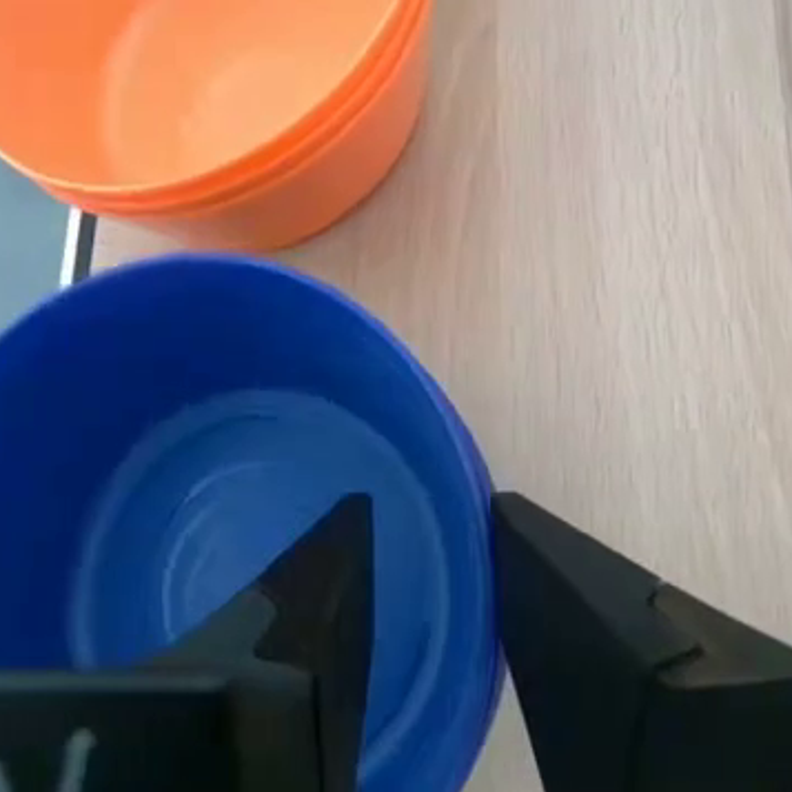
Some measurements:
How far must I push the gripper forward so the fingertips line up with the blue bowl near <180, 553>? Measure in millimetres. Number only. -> 41
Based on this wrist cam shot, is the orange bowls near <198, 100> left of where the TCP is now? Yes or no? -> yes
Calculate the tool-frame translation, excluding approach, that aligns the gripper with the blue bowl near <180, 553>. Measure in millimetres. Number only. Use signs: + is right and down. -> (-52, 29)
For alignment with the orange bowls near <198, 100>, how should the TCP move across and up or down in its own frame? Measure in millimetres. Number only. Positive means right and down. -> (-62, -69)
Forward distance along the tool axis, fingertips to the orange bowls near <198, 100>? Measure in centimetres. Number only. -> 13.2
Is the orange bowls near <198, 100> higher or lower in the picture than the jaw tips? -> higher
